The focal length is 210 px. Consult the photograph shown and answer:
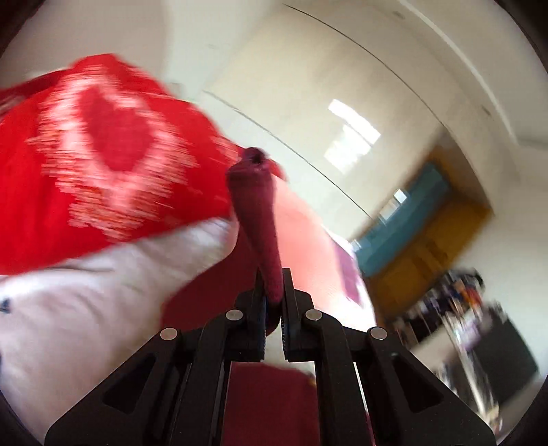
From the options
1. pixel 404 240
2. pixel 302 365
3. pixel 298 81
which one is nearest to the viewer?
pixel 302 365

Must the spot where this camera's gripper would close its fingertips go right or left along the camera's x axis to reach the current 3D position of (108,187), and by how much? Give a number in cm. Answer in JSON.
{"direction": "left", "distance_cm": 20.4}

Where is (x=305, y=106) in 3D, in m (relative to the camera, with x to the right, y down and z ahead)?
(0.302, -1.042, 1.632)

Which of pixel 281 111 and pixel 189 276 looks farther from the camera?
pixel 281 111

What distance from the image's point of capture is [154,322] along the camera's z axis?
9.69 inches

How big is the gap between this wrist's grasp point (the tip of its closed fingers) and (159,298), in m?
0.243

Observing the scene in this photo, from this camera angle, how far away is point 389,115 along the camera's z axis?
1.599m

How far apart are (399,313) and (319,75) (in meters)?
2.695

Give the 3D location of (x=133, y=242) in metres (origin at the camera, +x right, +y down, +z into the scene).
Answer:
(-0.236, 0.030, 0.309)

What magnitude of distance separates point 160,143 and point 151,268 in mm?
205

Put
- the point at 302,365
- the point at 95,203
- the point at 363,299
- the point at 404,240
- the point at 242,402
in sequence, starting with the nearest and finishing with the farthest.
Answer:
the point at 95,203 → the point at 242,402 → the point at 302,365 → the point at 363,299 → the point at 404,240

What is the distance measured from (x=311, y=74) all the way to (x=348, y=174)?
99.7 cm

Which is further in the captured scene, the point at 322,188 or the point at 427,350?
the point at 322,188

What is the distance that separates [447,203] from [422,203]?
0.521 meters

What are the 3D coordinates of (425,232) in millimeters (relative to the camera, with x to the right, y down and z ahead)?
(2250, 111, 2487)

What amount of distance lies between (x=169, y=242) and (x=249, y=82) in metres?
1.746

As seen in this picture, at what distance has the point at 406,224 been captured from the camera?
2.564m

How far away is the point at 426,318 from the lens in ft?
5.222

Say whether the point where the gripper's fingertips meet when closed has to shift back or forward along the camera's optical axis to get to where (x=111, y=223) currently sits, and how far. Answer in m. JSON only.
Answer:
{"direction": "forward", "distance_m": 0.100}

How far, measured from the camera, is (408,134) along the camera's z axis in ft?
5.436

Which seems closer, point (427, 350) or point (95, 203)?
point (95, 203)

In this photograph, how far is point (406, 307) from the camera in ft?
6.555

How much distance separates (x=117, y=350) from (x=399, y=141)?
2338 millimetres

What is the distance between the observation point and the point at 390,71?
4.594 ft

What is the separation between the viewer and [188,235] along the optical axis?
442mm

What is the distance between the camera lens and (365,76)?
1.466 metres

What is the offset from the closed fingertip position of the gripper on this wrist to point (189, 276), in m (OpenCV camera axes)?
(-0.148, 0.059, 0.229)
